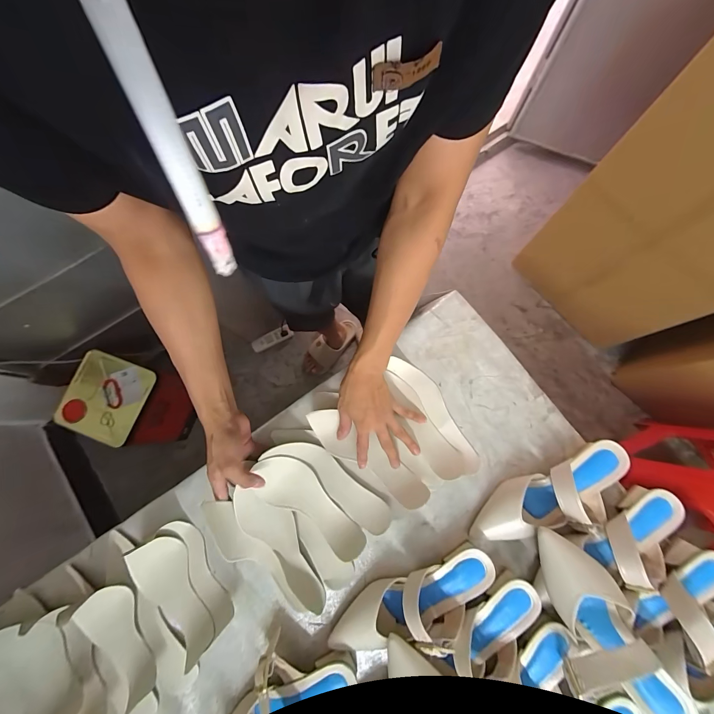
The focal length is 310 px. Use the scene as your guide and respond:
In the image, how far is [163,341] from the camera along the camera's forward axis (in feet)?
1.267

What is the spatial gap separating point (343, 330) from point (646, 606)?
104.1cm

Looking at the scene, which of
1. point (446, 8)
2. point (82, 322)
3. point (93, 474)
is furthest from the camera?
point (93, 474)

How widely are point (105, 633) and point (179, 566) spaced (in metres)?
0.132

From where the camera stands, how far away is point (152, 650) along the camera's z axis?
454mm

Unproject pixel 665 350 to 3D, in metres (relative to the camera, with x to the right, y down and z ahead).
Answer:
(1.299, -0.026, 1.314)

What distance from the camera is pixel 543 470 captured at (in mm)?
497

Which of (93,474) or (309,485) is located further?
(93,474)

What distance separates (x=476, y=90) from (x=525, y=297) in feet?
4.084

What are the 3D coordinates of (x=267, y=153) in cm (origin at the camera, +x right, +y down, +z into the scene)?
(-6.3, -14.4, 22.1)

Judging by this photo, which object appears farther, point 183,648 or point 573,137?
point 573,137

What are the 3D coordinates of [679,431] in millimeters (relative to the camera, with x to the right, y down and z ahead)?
(1094, 254, 1058)

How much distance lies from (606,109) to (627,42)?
0.174 m

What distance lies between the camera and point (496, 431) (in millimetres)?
515

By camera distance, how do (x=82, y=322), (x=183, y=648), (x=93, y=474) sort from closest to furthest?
(x=183, y=648) < (x=82, y=322) < (x=93, y=474)

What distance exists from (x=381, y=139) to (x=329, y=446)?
413 millimetres

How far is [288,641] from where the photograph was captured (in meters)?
0.455

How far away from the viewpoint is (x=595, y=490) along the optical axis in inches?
18.13

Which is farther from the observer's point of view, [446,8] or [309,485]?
[309,485]

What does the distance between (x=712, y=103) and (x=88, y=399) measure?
181.9cm

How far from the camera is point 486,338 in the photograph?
54.8 cm

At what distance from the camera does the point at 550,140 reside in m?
1.257

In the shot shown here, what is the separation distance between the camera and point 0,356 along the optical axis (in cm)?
78.1
